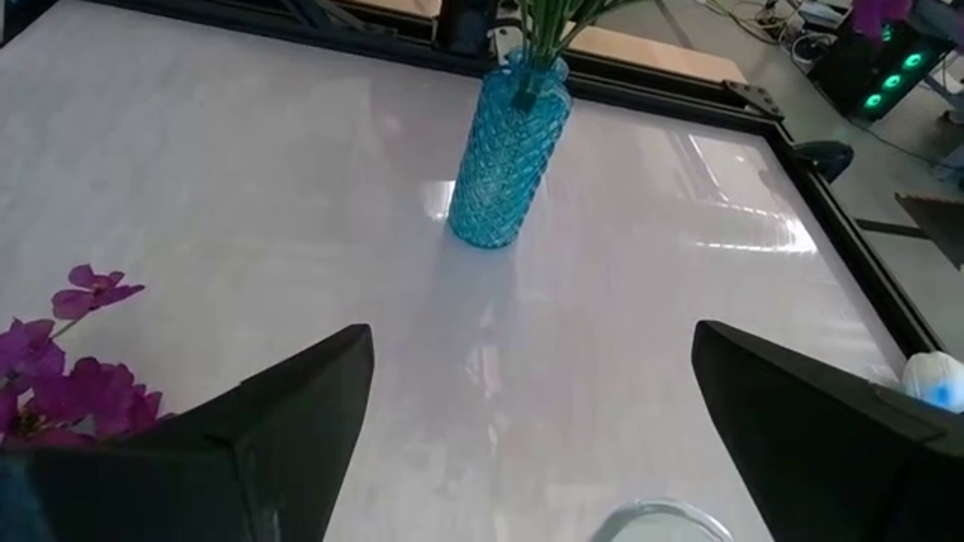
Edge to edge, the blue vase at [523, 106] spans 5.2cm.
